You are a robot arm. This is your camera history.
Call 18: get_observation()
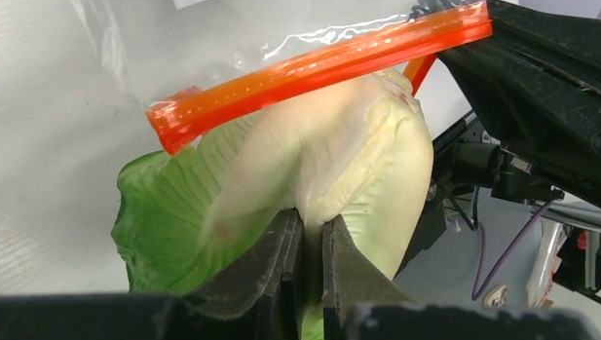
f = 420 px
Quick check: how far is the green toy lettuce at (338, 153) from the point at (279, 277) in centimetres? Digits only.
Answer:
5.6
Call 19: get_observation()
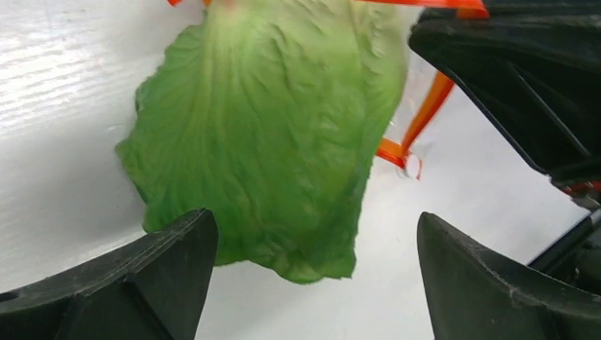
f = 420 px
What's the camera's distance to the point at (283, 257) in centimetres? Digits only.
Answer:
16.3
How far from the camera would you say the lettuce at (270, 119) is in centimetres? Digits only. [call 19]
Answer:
16.1
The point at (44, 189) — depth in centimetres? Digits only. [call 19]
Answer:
20.6
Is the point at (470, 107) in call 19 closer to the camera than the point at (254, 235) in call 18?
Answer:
no
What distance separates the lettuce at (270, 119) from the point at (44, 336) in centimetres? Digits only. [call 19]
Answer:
10.9
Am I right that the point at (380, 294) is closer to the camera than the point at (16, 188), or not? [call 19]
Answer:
no
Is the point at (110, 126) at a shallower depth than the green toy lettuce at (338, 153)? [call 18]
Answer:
no
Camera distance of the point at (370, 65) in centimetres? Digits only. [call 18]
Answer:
12.9
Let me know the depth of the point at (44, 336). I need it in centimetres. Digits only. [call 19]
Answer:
6.5
